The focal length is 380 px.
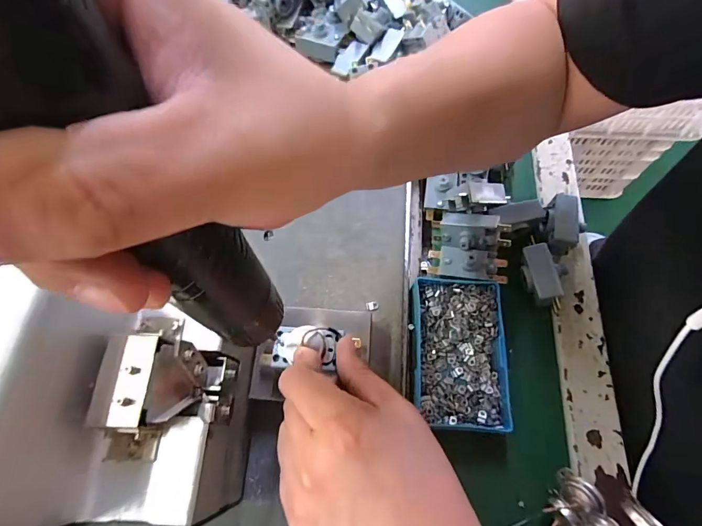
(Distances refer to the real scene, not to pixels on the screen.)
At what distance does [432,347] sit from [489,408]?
0.062 m

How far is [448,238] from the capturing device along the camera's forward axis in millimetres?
340

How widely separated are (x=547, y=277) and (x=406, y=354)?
0.436 ft

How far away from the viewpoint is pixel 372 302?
0.305 m

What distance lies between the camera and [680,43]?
188 millimetres

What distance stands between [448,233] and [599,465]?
8.11 inches

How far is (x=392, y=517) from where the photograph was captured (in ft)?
0.537

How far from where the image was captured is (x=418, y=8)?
14.95 inches

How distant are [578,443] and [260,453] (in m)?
0.235

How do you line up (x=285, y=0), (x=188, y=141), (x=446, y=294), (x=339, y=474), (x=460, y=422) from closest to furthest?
(x=188, y=141) < (x=339, y=474) < (x=460, y=422) < (x=446, y=294) < (x=285, y=0)

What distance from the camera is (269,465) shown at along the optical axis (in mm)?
267

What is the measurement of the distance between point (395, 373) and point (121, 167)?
0.255m

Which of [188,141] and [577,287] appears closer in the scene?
[188,141]

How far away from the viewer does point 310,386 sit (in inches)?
7.48

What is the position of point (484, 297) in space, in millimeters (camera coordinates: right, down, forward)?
(110, 29, 314)

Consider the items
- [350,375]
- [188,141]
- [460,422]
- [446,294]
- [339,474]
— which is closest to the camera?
[188,141]

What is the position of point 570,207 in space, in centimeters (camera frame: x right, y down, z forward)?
(19.0, -4.8, 32.8)

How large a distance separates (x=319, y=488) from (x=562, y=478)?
17.6cm

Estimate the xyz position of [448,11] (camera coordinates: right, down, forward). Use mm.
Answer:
(110, -284, 430)

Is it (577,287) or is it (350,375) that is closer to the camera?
(350,375)

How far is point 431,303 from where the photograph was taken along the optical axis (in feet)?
1.042

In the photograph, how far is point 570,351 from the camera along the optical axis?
12.27 inches

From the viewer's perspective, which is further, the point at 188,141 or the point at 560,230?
the point at 560,230
